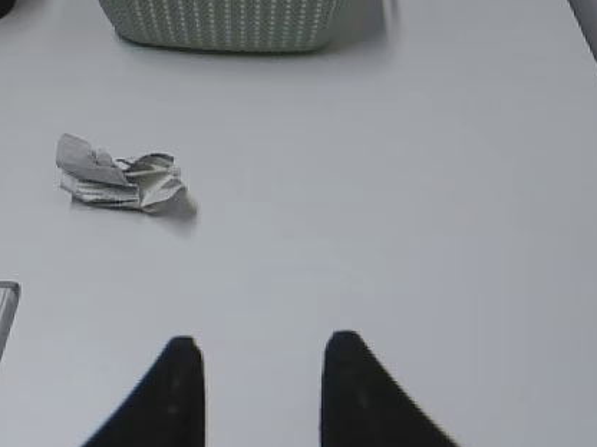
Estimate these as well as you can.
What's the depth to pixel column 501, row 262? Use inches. Maybe 15.6 in.
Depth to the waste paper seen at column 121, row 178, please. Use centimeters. Roughly 40.0 cm from the viewpoint.
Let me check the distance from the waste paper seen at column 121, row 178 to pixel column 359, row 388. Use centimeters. I get 32.6 cm.
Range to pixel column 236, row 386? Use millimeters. 343 mm.
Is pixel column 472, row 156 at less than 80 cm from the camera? yes
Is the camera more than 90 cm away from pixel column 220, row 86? no
